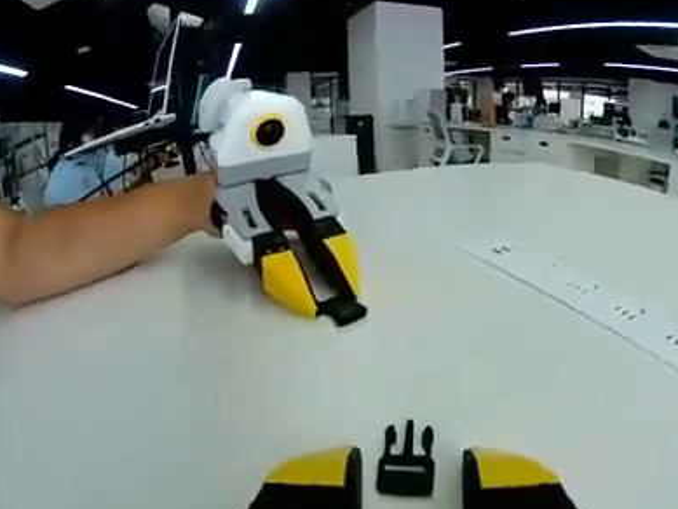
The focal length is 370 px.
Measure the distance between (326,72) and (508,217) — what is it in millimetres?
5913

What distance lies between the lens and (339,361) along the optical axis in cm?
18.2

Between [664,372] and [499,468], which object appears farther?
[664,372]

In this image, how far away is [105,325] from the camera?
26.0cm

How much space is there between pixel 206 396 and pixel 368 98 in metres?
4.966

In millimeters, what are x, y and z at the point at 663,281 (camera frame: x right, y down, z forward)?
(252, 15, 205)

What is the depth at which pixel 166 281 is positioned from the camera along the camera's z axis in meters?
0.324

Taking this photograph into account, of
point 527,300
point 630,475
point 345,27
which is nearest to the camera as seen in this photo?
point 630,475

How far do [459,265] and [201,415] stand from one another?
211 millimetres

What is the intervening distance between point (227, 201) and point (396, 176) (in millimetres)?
468

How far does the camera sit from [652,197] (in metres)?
0.487

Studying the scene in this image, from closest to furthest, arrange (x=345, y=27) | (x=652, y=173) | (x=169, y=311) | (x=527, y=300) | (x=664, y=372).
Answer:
(x=664, y=372)
(x=527, y=300)
(x=169, y=311)
(x=652, y=173)
(x=345, y=27)

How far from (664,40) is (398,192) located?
5707mm

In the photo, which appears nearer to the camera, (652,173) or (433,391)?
(433,391)

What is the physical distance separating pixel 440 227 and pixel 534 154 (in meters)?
2.545

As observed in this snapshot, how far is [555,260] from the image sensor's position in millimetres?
263

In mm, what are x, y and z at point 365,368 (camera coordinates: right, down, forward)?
(12, 56, 174)

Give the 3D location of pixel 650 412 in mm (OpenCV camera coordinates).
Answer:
(133, 67, 105)

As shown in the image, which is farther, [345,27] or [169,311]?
[345,27]

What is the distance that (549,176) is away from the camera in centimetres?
63.9

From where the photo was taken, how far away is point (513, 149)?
2596 mm

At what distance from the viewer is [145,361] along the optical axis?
0.204 meters

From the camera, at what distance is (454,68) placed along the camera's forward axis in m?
5.240
